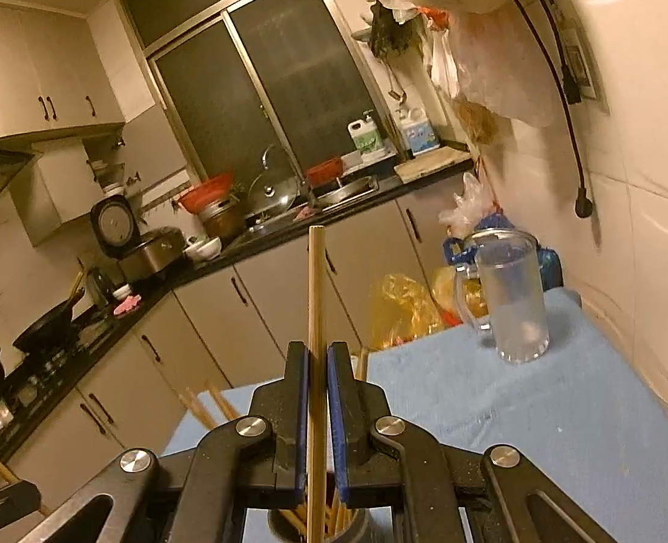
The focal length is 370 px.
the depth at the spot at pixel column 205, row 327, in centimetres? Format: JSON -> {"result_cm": 168.7}
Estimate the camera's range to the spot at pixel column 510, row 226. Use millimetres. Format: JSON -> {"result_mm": 1076}
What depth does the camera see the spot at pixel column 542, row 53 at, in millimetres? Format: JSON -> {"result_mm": 448}
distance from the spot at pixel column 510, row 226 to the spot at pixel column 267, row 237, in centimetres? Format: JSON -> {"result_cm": 94.9}
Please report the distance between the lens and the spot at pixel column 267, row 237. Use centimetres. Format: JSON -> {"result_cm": 153.0}
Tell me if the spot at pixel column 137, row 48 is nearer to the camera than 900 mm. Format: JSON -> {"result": false}
